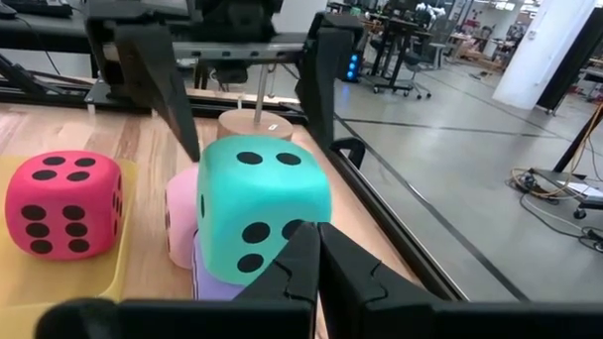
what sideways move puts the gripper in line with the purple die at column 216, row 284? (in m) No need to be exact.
0.06 meters left

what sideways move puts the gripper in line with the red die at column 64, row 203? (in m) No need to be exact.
0.20 meters left

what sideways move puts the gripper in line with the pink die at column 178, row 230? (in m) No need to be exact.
0.11 meters left

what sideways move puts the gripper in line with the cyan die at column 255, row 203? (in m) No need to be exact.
0.03 meters left

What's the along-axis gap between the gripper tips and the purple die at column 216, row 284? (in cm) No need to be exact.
9 centimeters

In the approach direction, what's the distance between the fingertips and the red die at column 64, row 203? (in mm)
149 millimeters

